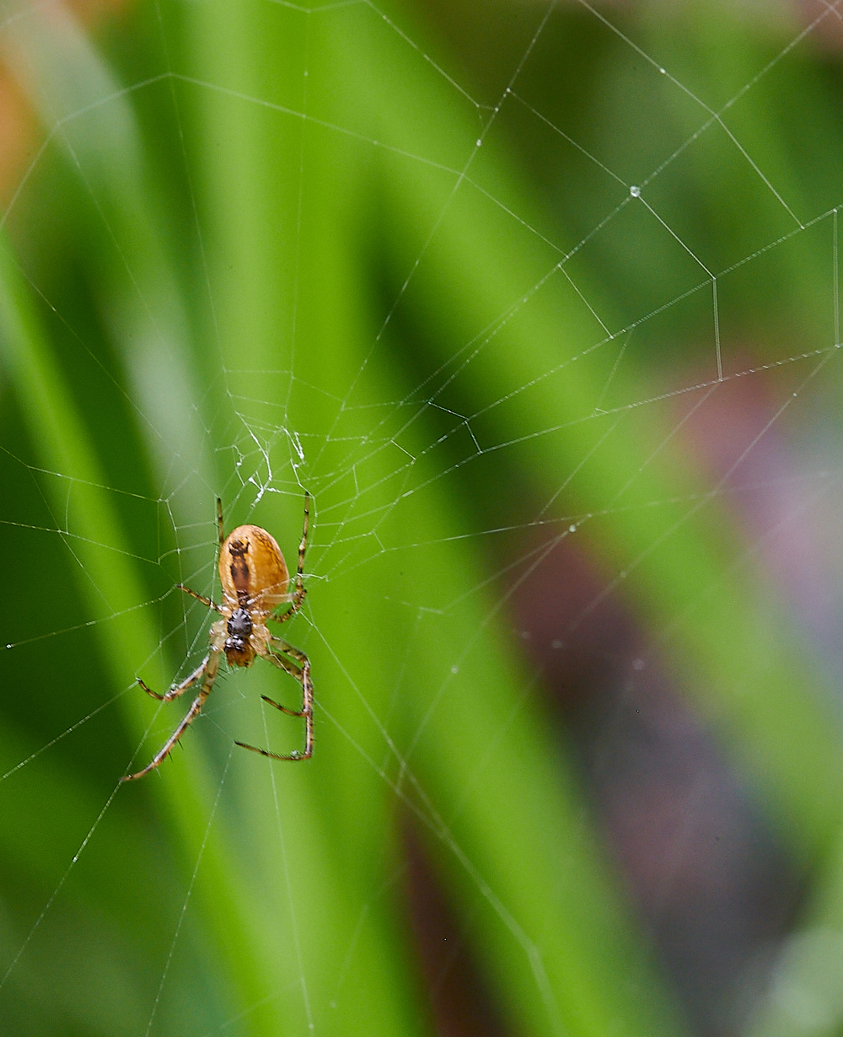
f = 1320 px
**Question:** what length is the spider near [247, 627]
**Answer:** 13 mm.

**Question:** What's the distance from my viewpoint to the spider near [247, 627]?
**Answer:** 67 mm.

